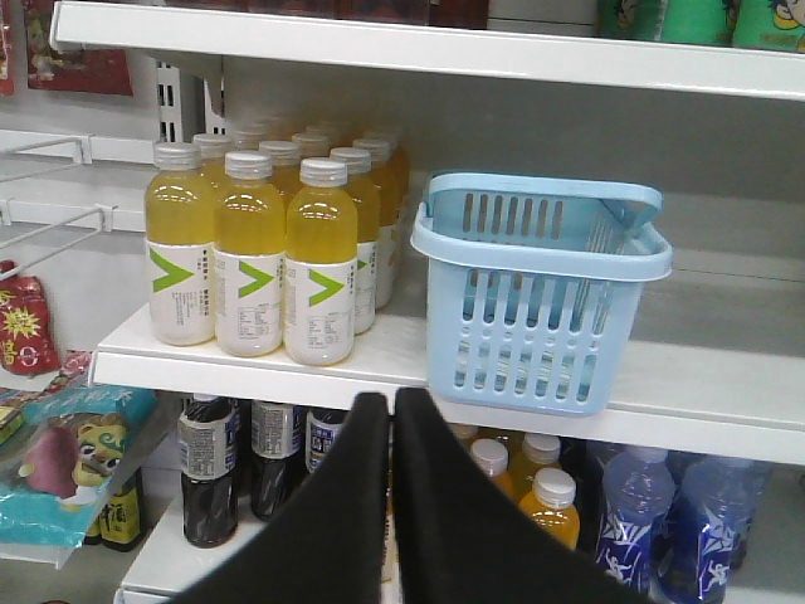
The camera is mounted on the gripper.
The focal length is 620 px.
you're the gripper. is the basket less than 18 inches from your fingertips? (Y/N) Y.
